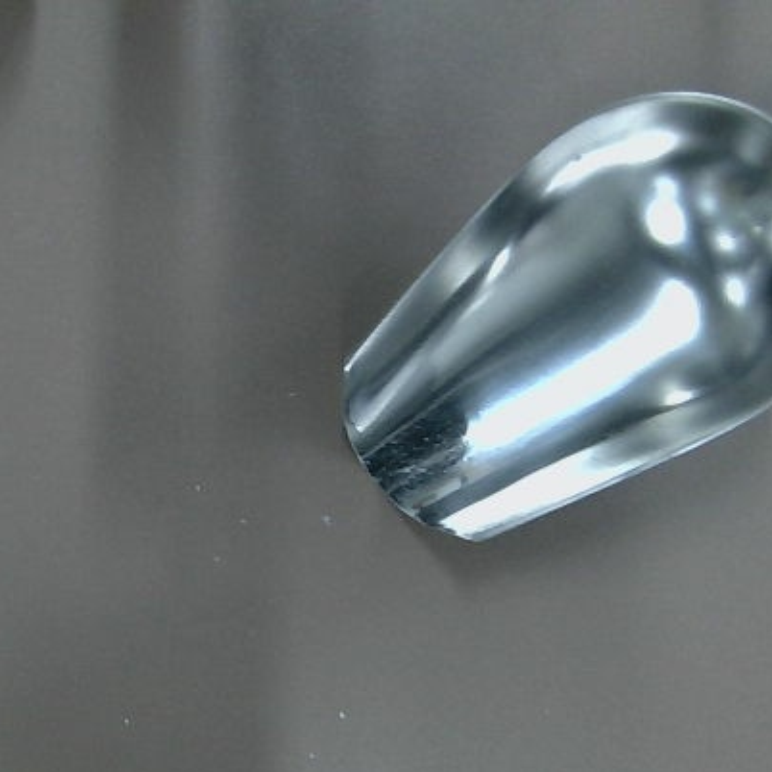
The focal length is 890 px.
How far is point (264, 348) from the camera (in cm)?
29.8
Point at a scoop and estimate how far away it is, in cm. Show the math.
Location: (646, 289)
Opposite edges: (553, 141), (703, 442)
Size in pixels = √((703 - 553)² + (442 - 141)²) = 336 px
Actual size ≈ 9.9 cm
Distance = focal length × actual size / size in pixels = 890 × 9.9 / 336 = 26.2 cm
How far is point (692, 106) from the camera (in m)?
0.254
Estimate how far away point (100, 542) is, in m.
0.297
